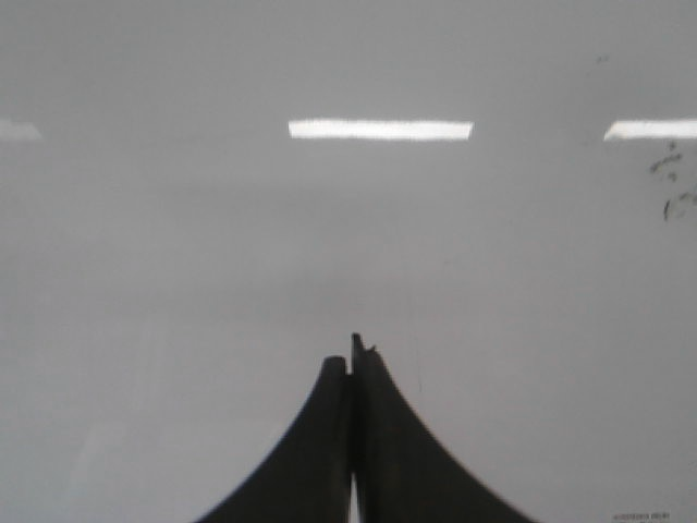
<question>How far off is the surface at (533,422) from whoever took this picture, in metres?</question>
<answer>I'd say 0.405 m.</answer>
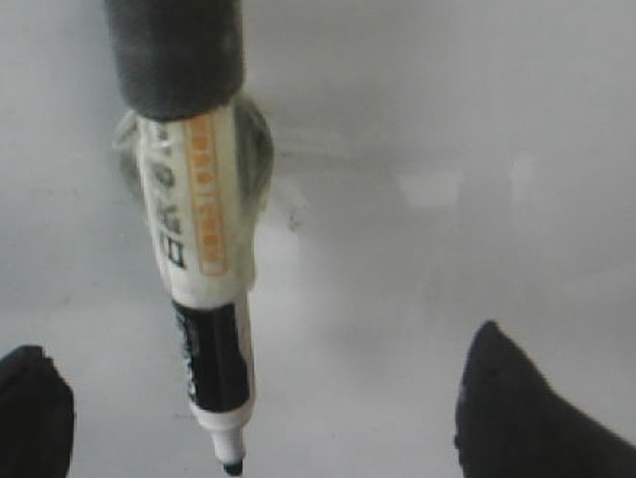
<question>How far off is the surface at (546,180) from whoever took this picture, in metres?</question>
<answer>I'd say 0.164 m.</answer>
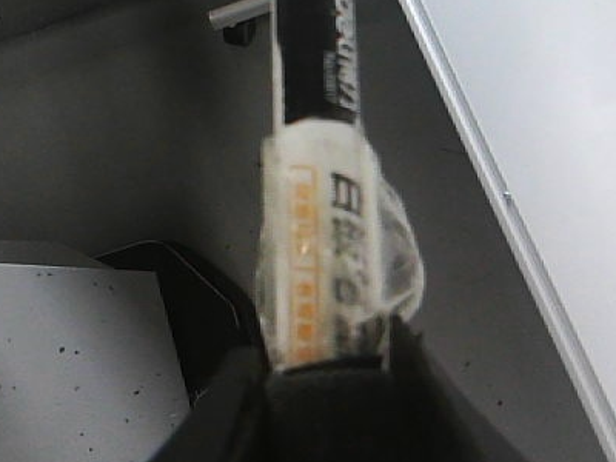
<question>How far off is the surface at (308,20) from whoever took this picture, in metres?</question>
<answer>I'd say 0.128 m.</answer>
